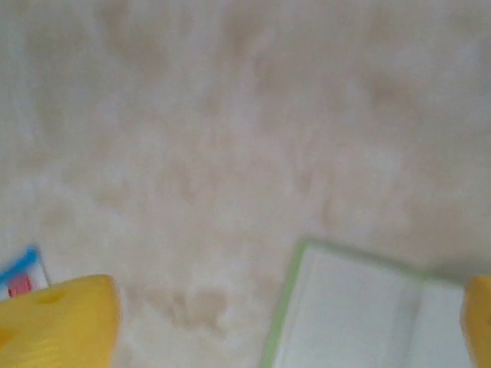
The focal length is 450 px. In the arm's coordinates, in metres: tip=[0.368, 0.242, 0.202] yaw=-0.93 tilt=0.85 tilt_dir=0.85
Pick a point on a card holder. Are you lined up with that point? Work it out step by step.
Card holder: pixel (370, 336)
Where the gripper would land if lowered straight down: (368, 304)
Offset right in the image ≈ 0.000 m
Offset up in the image ≈ -0.019 m
Image right, in the arm's axes = (cos(yaw), sin(yaw)) = (cos(-0.93), sin(-0.93)) = (0.598, -0.802)
Image up, in the arm's axes = (-sin(yaw), cos(yaw)) = (0.802, 0.598)
Move = offset right · image right + offset up · image up = 0.000 · (0.598, -0.802) + (-0.019) · (0.802, 0.598) = (-0.015, -0.011) m
New position = tip + move = (0.368, 0.242) + (-0.015, -0.011) = (0.353, 0.231) m
Length of the move = √((-0.015)² + (-0.011)²) = 0.019 m
Lined up (within 0.02 m)? 0.019 < 0.02, so yes
